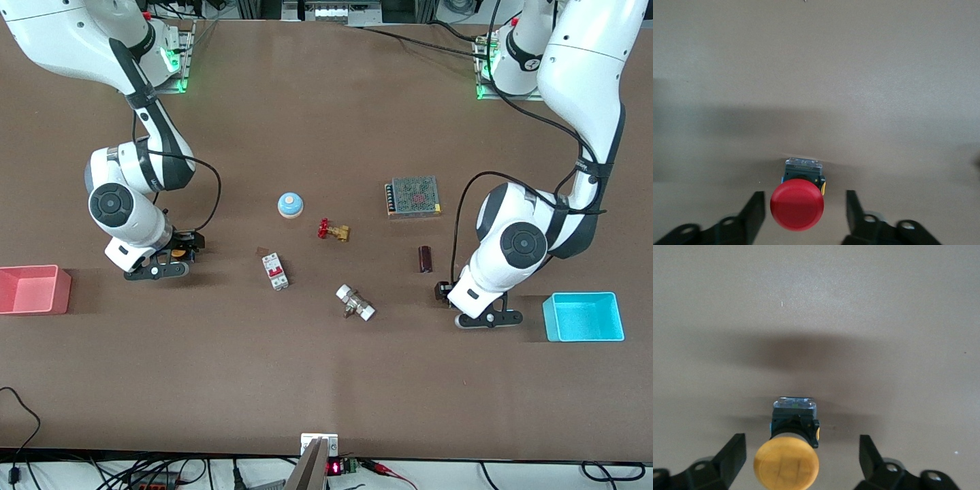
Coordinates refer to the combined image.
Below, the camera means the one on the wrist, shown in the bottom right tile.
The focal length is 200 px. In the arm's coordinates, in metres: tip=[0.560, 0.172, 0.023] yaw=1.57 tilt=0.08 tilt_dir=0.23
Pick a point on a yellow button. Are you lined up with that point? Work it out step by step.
Yellow button: at (787, 465)
Where the gripper would land: (804, 440)
Gap right in the picture ≈ -0.008 m
Gap up in the picture ≈ 0.016 m (as if seen from straight overhead; perspective puts the point's pixel below the landing spot)
Picture right, in the arm's axes = (cos(yaw), sin(yaw)) = (cos(1.57), sin(1.57)) = (0.001, 1.000)
Picture up, in the arm's axes = (-sin(yaw), cos(yaw)) = (-1.000, 0.001)
Move = gap right × picture right + gap up × picture up = -0.008 × (0.001, 1.000) + 0.016 × (-1.000, 0.001) = (-0.016, -0.008) m
New position = tip + move = (0.560, 0.172) + (-0.016, -0.008) = (0.544, 0.164) m
Distance to move = √((-0.016)² + (-0.008)²) = 0.018 m
Lined up (within 0.02 m)? 0.018 < 0.02, so yes
